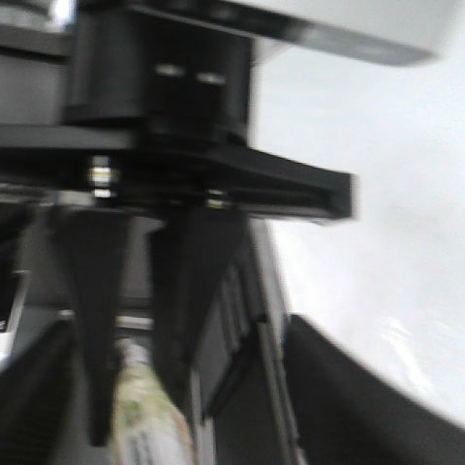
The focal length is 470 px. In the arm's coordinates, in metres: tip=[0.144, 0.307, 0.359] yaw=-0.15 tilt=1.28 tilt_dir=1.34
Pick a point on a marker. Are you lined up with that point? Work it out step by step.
Marker: pixel (145, 418)
Where the gripper would land if lowered straight down: (173, 385)
Error right in the image ~ -0.007 m
Error up in the image ~ -0.011 m
Image right, in the arm's axes = (cos(yaw), sin(yaw)) = (cos(-0.15), sin(-0.15)) = (0.989, -0.149)
Image up, in the arm's axes = (-sin(yaw), cos(yaw)) = (0.149, 0.989)
Move = error right * image right + error up * image up = -0.007 * (0.989, -0.149) + (-0.011) * (0.149, 0.989) = (-0.009, -0.010) m
Goal = tip + move = (0.144, 0.307) + (-0.009, -0.010) = (0.135, 0.297) m
Length of the move = sqrt((-0.009)**2 + (-0.010)**2) = 0.013 m
Lined up (within 0.02 m)? 0.013 < 0.02, so yes
